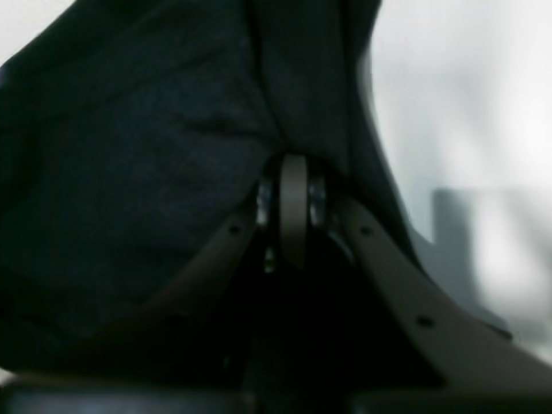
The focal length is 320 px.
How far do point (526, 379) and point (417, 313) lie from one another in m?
0.018

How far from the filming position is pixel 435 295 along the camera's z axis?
61 mm

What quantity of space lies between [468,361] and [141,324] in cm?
5.4

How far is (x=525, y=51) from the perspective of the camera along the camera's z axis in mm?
69

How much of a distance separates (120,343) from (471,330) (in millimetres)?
60

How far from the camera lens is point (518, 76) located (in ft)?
0.232

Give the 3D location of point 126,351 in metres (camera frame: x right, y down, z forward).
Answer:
(-0.023, 0.023, 0.051)

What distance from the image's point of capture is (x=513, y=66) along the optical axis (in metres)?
0.071

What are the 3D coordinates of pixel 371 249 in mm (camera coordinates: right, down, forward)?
(23, 10, 75)

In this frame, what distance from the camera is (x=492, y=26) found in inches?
2.78

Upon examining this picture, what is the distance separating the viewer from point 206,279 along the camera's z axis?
0.069 meters

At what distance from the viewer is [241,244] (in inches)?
3.17

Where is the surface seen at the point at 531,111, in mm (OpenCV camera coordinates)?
(62, -23, 71)

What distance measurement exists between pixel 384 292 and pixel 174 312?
0.041 m

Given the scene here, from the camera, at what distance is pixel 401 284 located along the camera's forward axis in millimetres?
64

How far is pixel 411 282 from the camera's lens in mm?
65
